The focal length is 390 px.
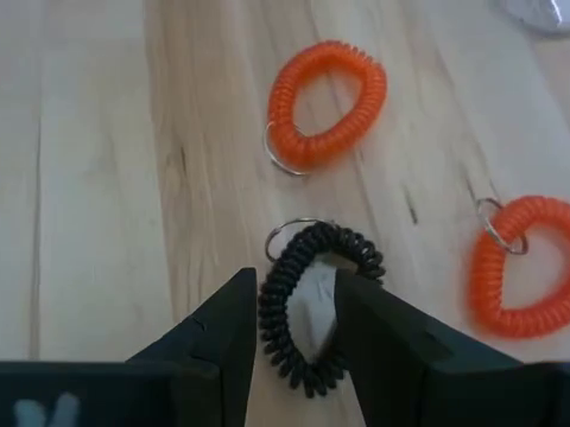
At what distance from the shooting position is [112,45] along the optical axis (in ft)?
0.53

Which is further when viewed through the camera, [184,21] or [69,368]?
[184,21]

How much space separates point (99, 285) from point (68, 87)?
0.08m

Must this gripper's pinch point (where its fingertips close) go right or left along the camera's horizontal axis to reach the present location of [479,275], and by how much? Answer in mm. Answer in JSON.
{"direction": "right", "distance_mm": 64}

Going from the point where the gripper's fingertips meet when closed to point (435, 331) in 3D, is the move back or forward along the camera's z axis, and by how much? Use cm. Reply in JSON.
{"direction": "back", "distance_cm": 3.9}

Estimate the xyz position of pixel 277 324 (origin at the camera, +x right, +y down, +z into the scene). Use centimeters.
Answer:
(-0.3, 3.6, 12.6)

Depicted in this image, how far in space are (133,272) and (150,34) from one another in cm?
10.4

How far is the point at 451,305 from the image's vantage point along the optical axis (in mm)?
138

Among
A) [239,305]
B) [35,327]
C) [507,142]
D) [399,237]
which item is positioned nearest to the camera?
[239,305]

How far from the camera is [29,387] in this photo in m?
0.03

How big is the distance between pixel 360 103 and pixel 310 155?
3.3 cm

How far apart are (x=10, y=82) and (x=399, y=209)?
0.533ft

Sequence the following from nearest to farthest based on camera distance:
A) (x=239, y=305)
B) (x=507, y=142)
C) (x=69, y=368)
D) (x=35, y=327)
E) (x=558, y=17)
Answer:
(x=69, y=368) → (x=239, y=305) → (x=35, y=327) → (x=507, y=142) → (x=558, y=17)

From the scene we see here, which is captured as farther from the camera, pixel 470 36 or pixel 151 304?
pixel 470 36

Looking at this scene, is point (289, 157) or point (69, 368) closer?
point (69, 368)

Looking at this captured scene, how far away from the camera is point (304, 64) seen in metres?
0.16

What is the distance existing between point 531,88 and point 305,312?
0.14 metres

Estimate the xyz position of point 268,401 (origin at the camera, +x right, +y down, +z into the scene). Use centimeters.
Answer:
(-0.5, 5.9, 12.0)

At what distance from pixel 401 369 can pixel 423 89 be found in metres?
0.14

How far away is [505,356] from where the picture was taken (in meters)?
0.06

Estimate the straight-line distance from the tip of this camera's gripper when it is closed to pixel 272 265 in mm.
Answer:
26

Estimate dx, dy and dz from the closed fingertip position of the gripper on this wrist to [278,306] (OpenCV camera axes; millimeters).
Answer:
(-6, 11, 18)

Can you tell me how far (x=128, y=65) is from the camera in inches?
6.20

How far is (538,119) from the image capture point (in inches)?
6.77

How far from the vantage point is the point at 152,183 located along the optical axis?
0.14 metres

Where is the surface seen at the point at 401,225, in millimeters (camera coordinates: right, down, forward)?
(43, 5, 147)

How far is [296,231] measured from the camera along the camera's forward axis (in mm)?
141
